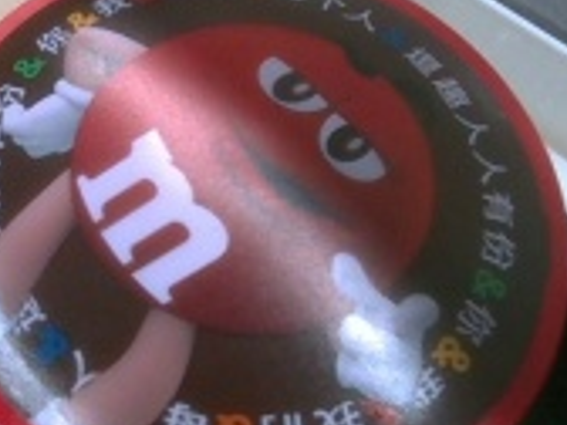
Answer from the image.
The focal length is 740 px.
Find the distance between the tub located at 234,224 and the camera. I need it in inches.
2.9 inches
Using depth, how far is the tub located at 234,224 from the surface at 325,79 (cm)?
2.1 centimetres
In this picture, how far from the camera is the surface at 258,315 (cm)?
7.0 centimetres
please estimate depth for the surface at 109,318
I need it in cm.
6.7 centimetres
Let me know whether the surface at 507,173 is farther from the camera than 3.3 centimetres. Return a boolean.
true
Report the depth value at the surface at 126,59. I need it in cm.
8.1 centimetres
